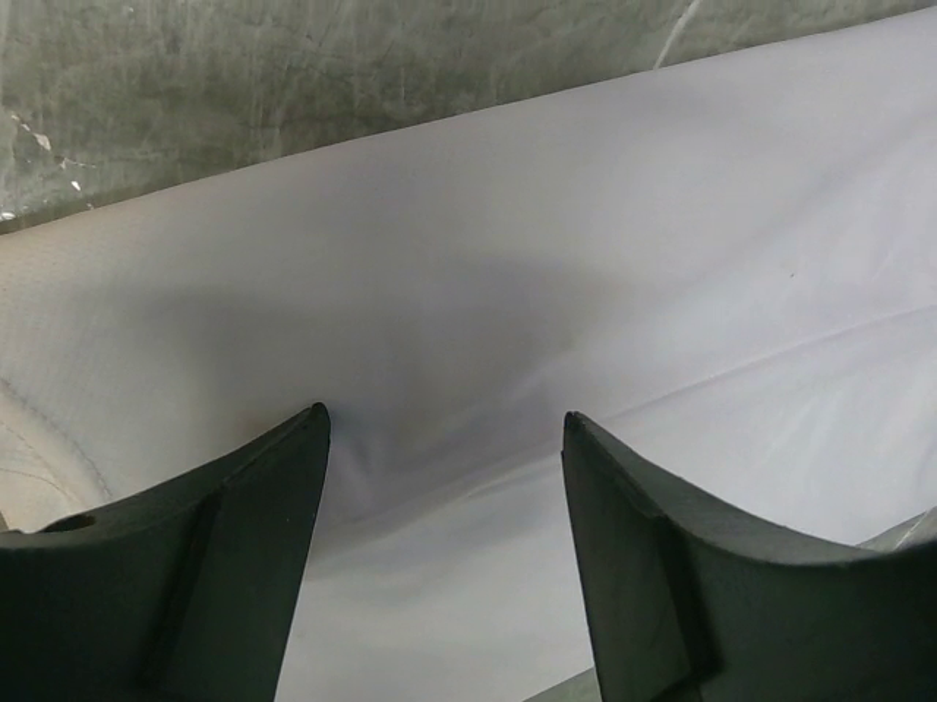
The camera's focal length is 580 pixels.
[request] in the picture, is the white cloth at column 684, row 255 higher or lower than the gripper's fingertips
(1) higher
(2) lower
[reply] (1)
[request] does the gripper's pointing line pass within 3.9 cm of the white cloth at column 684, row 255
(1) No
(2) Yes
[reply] (1)
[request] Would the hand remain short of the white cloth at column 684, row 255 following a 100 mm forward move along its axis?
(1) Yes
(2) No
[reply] (2)
